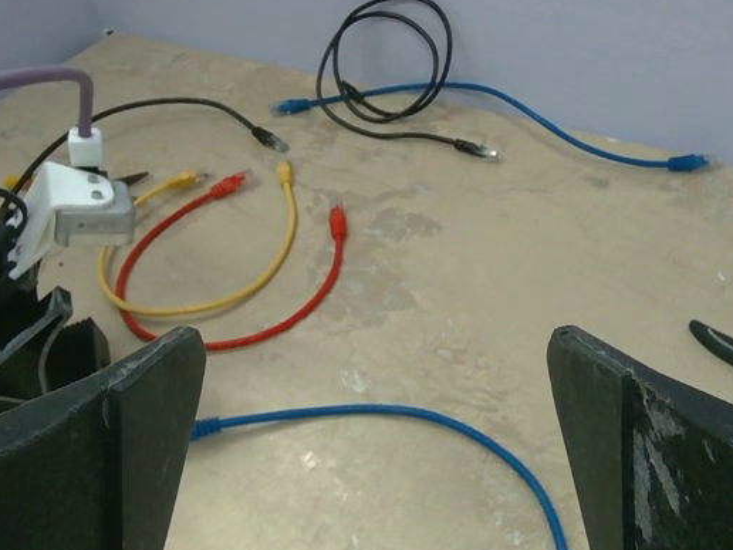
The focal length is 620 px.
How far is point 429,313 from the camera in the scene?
0.46m

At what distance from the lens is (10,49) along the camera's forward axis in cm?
80.1

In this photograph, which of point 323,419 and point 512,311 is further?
point 512,311

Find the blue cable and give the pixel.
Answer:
(439, 418)

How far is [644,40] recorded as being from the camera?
0.52m

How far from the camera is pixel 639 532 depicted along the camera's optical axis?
0.10 metres

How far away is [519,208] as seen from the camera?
53.1 cm

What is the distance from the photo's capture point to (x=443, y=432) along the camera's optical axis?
39.3 cm

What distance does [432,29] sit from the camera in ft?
2.02

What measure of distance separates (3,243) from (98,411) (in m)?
0.28

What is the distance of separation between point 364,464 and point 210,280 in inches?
8.31

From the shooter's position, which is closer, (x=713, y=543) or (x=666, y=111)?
(x=713, y=543)

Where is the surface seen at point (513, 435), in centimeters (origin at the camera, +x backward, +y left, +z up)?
(-38.6, -9.3, -10.1)

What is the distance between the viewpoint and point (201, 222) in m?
0.56

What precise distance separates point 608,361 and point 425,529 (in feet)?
0.89

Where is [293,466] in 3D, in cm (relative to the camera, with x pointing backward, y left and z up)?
(-39.0, 4.6, -12.1)

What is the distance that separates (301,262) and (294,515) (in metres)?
0.21

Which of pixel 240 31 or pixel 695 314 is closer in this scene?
pixel 695 314
